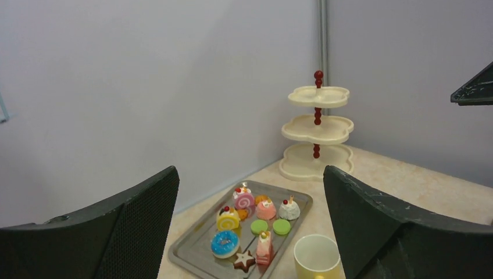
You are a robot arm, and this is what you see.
(1) gripper aperture needed for the pink cake at (265, 207) in cm?
Solution: 5.5
(2) What is the distance between the camera and the metal tray in cm?
Solution: 60.4
(3) Estimate how far the metal tray at (189, 253) lies from the pink cake at (265, 207) in the physical scene. In cm, please.
Solution: 22.2
